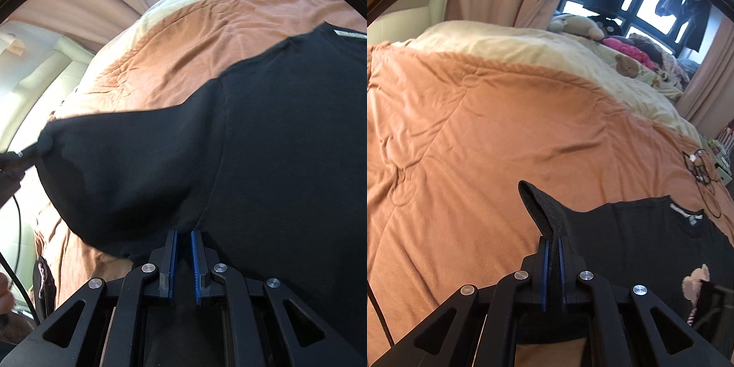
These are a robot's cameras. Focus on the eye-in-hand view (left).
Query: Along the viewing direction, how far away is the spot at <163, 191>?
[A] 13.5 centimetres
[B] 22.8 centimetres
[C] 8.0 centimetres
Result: [A]
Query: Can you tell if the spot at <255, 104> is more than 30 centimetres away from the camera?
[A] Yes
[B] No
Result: [B]
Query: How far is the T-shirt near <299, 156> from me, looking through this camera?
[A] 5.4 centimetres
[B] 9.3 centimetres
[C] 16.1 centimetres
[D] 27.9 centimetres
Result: [B]
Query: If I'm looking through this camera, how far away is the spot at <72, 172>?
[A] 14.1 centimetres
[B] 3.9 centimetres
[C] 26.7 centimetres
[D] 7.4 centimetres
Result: [A]
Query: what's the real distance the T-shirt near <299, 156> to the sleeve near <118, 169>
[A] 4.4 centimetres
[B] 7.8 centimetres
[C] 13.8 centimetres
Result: [C]
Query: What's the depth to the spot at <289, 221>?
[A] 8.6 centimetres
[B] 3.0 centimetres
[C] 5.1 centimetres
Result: [A]
